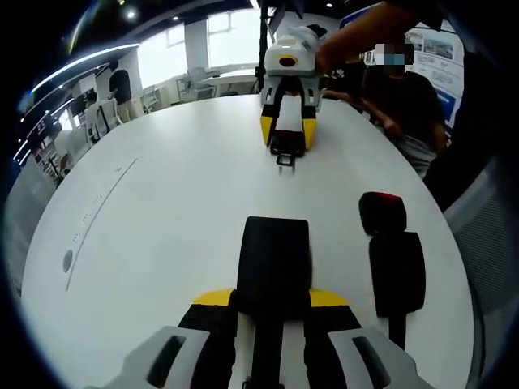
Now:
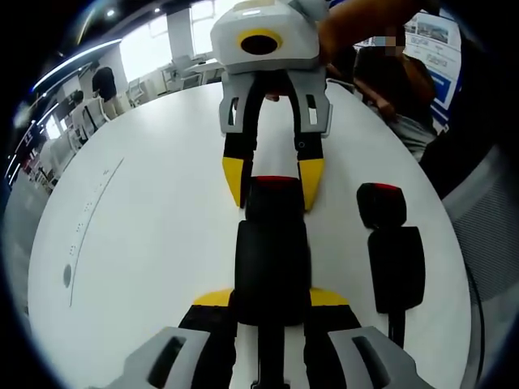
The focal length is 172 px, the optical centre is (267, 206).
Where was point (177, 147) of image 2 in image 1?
[189, 154]
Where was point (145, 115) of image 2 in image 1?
[159, 122]
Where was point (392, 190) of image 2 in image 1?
[392, 198]
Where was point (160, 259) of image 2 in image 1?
[165, 254]
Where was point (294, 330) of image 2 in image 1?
[294, 330]
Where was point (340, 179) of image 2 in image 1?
[343, 189]
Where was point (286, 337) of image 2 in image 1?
[285, 337]
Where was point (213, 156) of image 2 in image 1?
[224, 163]
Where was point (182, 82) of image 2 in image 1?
[196, 93]
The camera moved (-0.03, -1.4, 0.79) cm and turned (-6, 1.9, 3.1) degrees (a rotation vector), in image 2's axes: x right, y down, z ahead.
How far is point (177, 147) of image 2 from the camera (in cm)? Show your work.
In image 1: (189, 154)
Lens distortion: too large to triangulate
Estimated depth ≈ 23.8 cm
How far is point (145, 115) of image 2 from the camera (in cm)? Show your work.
In image 1: (159, 122)
Lens distortion: too large to triangulate
Estimated depth ≈ 37.5 cm
